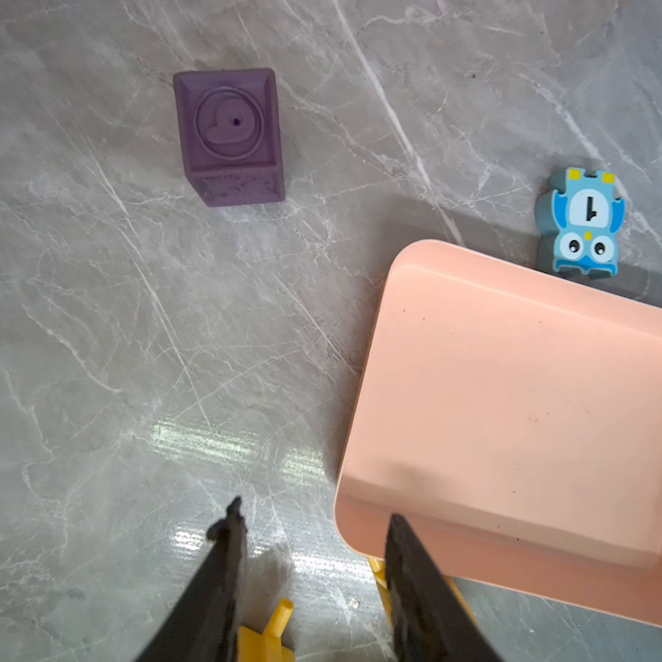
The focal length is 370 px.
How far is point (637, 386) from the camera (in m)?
0.278
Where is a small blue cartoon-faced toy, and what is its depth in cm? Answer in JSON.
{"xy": [580, 210], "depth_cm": 25.7}
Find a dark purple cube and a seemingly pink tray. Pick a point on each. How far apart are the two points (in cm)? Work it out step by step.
Dark purple cube: at (227, 102), depth: about 20.8 cm
Seemingly pink tray: at (565, 415), depth: about 27.4 cm
Offset across the image: about 29.4 cm
Depth offset = 27.4 - 20.8 = 6.6 cm
Straight-line distance = sqrt(offset across the image^2 + depth offset^2) = sqrt(29.4^2 + 6.6^2) = 30.1 cm
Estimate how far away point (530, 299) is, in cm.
26.9
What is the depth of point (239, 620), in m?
0.068
